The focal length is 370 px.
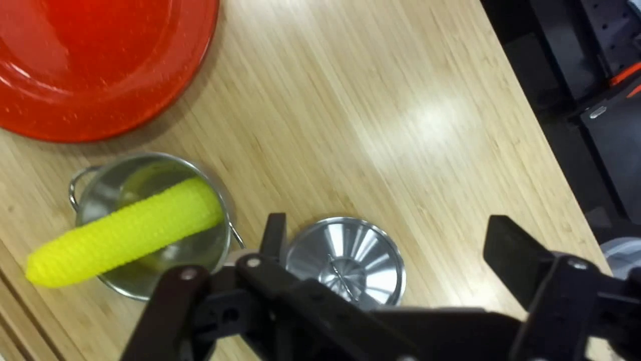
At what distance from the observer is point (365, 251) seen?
13.55 inches

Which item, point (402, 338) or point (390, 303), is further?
point (390, 303)

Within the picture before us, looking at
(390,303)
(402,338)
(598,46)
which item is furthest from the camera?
(598,46)

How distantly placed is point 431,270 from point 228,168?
21.5 cm

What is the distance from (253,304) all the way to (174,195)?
0.727 feet

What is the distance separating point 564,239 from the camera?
1.163 feet

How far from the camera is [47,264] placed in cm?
29.2

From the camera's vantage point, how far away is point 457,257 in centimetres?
35.3

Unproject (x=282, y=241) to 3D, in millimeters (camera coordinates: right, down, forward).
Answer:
(-14, 22, 134)

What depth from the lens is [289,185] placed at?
0.339 metres

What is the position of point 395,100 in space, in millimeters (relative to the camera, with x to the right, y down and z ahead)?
(67, -74, 332)

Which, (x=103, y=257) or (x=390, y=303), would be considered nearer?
(x=103, y=257)

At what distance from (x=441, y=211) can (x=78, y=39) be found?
35.1 cm

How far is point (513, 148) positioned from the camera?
0.342 metres

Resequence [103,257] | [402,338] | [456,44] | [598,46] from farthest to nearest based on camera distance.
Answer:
[598,46] → [456,44] → [103,257] → [402,338]

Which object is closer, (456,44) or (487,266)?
(456,44)

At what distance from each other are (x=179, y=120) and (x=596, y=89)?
18.94 inches

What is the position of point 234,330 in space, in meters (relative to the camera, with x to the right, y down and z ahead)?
(-0.027, 0.046, 0.115)

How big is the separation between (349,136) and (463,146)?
0.349 ft

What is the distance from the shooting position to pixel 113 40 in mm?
308

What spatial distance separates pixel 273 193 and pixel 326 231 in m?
0.060

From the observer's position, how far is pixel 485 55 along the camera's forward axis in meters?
0.330

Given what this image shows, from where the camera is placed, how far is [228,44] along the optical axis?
321 mm
